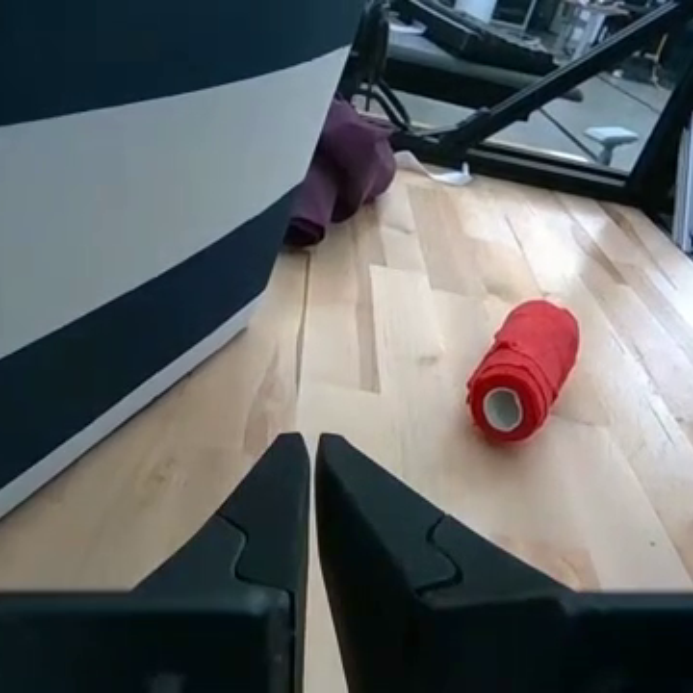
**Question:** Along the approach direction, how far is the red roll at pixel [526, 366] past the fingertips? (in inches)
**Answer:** Something like 7.5in.

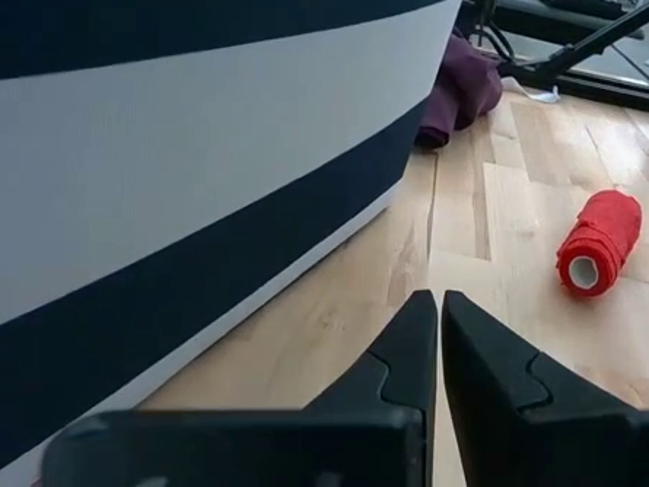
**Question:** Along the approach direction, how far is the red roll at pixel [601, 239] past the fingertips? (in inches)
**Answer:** Something like 7.5in.

